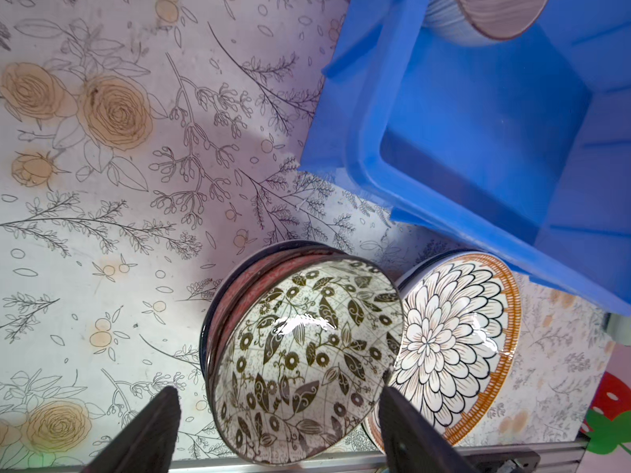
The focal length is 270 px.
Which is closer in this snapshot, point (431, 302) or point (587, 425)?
point (431, 302)

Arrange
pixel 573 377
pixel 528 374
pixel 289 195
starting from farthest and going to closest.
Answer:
pixel 573 377, pixel 528 374, pixel 289 195

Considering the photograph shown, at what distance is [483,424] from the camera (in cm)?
41.5

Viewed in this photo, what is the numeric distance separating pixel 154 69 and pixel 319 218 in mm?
151

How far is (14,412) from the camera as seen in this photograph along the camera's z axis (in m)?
0.145

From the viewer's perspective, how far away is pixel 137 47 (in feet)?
0.502

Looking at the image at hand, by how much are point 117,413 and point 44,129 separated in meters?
0.185

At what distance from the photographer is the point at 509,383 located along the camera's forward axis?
1.410ft

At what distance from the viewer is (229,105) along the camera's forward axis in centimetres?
18.3

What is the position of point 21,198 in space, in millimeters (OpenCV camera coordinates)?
(-171, -21, 135)

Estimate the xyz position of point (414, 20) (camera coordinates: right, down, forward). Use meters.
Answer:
(0.041, -0.086, 0.125)

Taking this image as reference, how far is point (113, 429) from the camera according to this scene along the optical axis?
17.6 centimetres

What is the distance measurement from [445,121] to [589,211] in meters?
0.214

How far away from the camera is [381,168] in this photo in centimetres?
13.0

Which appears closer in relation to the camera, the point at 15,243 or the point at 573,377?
the point at 15,243

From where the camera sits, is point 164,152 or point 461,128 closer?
point 164,152

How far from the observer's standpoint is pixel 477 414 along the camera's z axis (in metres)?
0.313

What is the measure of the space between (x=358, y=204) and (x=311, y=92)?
0.311 ft

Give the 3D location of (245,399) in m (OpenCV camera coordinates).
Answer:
(-0.043, 0.093, 0.155)

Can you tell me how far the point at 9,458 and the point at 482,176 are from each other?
457 millimetres

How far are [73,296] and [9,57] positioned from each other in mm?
129

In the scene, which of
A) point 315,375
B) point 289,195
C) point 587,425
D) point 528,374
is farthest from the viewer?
point 587,425

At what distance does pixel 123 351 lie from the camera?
0.565 ft
